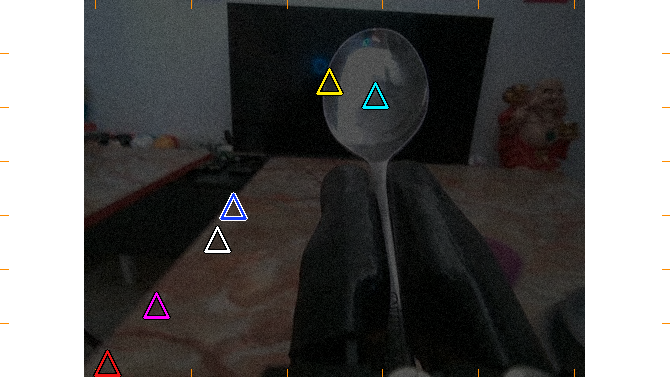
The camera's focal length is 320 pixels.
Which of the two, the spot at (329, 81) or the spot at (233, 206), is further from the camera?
spot at (233, 206)

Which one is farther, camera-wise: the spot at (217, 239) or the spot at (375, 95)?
spot at (217, 239)

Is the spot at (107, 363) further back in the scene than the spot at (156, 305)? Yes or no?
No.

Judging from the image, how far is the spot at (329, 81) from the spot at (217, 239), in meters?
0.407

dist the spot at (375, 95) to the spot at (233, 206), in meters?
0.531

